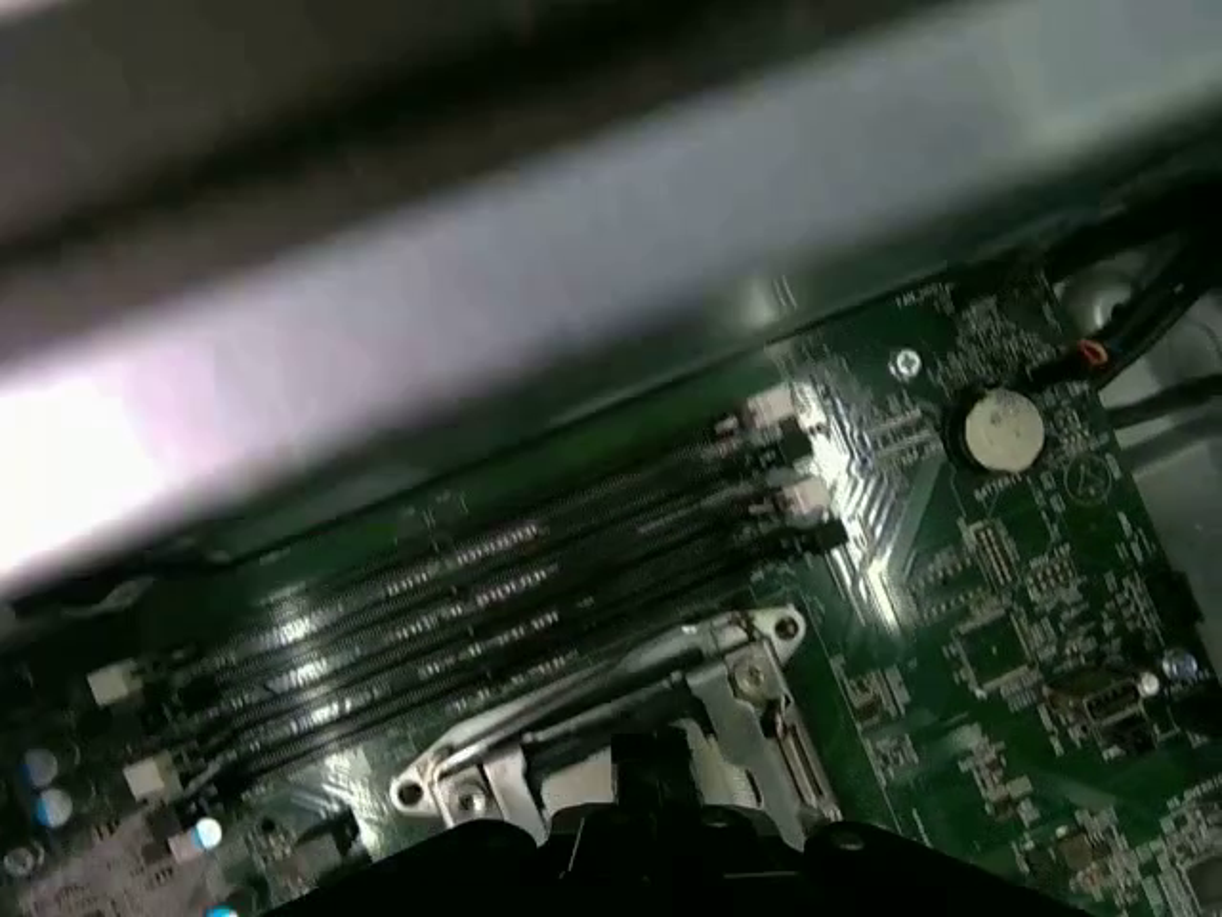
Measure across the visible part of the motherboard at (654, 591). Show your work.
Physical size: about 24.2 cm
Endpoints: (112, 593), (1187, 591)
Size in pixels = sqrt((1187 - 112)^2 + (593 - 591)^2) = 1075 px
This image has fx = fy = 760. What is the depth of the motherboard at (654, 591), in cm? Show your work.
Distance from the camera = focal length * physical size / size in pixels = 760 * 24.2 / 1075 = 17.1 cm
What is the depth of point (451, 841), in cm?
10.3
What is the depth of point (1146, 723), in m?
0.176
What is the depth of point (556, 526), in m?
0.174
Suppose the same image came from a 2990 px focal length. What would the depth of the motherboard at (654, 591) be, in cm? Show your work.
Distance from the camera = focal length * physical size / size in pixels = 2990 * 24.2 / 1075 = 67.3 cm
